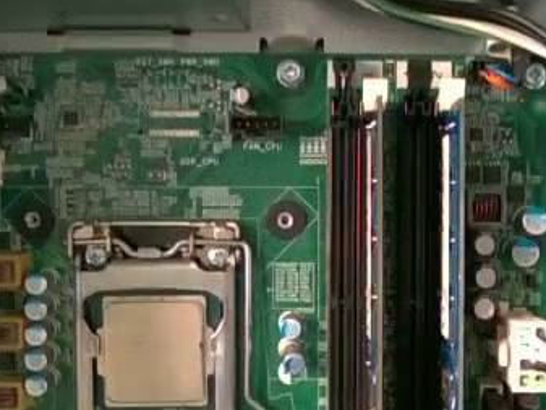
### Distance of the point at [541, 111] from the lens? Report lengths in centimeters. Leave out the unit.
18.6

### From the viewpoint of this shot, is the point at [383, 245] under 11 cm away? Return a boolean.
false

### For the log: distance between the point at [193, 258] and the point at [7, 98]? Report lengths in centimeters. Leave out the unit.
7.3

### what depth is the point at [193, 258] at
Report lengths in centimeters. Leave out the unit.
19.0

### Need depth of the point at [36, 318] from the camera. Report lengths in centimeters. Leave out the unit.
19.0

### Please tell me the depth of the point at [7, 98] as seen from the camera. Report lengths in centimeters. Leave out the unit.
19.8

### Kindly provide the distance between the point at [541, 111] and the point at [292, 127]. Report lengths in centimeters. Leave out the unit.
7.5

